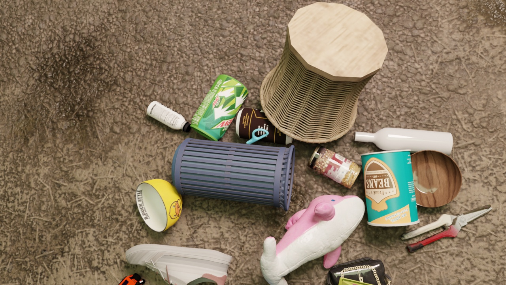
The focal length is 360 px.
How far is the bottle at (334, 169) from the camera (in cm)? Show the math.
Opposite edges: (312, 155), (356, 178)
Real span ≈ 11.1 cm
Apparent span = √((356 − 312)² + (178 − 155)²) = 50 px
Distance from the camera = focal length × real span ÷ apparent span = 360 × 11.1 ÷ 50 = 79.9 cm
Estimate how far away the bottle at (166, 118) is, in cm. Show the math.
Opposite edges: (148, 106), (190, 129)
Real span ≈ 11.9 cm
Apparent span = √((190 − 148)² + (129 − 106)²) = 48 px
Distance from the camera = focal length × real span ÷ apparent span = 360 × 11.9 ÷ 48 = 89.2 cm
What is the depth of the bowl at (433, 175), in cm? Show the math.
Opposite edges: (436, 151), (436, 207)
Real span ≈ 11.9 cm
Apparent span = 207 − 151 = 56 px
Distance from the camera = focal length × real span ÷ apparent span = 360 × 11.9 ÷ 56 = 76.5 cm
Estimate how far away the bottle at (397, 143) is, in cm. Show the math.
Opposite edges: (354, 136), (453, 143)
Real span ≈ 21.7 cm
Apparent span = √((453 − 354)² + (143 − 136)²) = 99 px
Distance from the camera = focal length × real span ÷ apparent span = 360 × 21.7 ÷ 99 = 78.9 cm
